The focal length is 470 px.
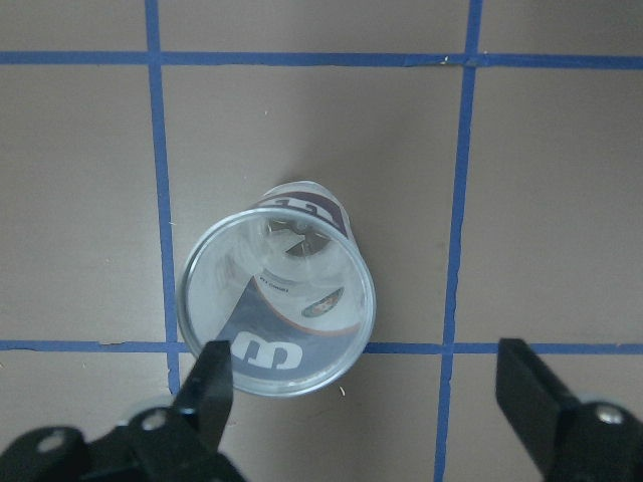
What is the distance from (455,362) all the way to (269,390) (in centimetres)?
26.6

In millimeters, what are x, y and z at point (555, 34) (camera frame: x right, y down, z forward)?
(173, -157, 359)

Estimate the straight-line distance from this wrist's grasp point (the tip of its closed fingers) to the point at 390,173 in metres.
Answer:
0.24

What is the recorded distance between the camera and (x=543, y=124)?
37.2cm

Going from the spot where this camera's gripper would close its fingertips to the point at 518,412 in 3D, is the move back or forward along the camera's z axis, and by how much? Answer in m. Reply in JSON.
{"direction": "back", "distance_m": 0.029}

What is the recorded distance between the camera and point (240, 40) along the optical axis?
0.36m

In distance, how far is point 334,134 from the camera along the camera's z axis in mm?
374

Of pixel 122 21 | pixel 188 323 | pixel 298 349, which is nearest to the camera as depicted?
pixel 188 323

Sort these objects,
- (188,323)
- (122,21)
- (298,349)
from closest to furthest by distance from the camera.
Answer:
(188,323) < (298,349) < (122,21)

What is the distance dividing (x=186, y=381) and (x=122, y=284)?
311 mm

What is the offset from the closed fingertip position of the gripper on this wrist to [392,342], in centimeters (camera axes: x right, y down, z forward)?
(4.3, 5.1, 24.9)

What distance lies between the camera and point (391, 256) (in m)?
0.39

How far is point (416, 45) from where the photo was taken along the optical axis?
1.184 ft

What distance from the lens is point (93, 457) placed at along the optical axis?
3.84 inches

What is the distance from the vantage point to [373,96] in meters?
0.37

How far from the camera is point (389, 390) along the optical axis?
1.367 feet

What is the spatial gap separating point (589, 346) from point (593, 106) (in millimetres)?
203

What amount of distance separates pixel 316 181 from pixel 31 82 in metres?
0.24

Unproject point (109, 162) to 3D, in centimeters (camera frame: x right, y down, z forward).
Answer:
(-17.8, -6.2, 37.8)

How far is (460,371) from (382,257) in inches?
4.91

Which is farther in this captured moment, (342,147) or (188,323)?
(342,147)

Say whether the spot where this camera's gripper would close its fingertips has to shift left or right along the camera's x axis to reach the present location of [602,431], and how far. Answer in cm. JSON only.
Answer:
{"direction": "right", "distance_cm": 4.4}

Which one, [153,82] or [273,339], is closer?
[273,339]

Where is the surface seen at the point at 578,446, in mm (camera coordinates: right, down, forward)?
(48, 40, 91)

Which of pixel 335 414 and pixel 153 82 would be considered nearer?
pixel 153 82

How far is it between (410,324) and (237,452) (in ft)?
0.65

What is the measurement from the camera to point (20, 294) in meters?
0.40
